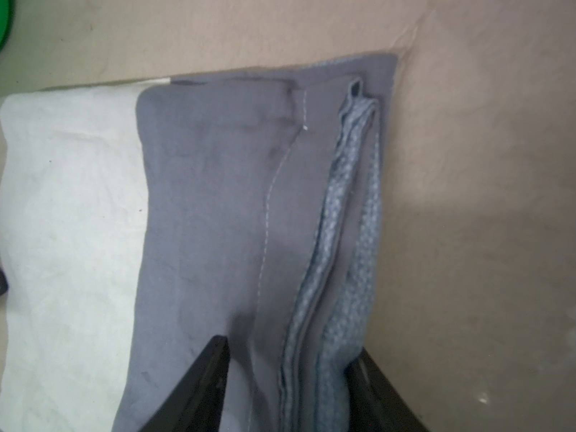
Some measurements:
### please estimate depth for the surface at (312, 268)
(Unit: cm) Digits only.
8.5

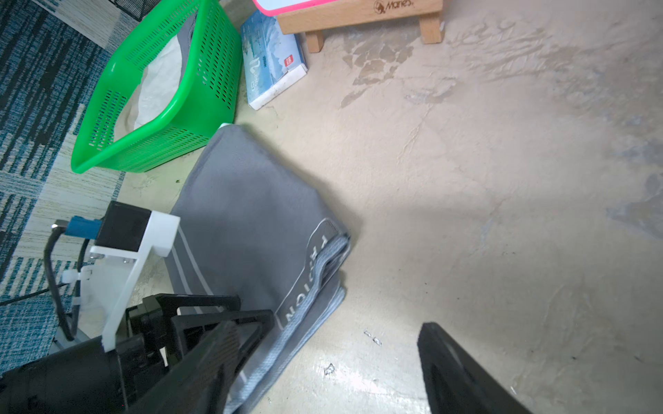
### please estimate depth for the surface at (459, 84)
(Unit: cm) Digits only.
21.6

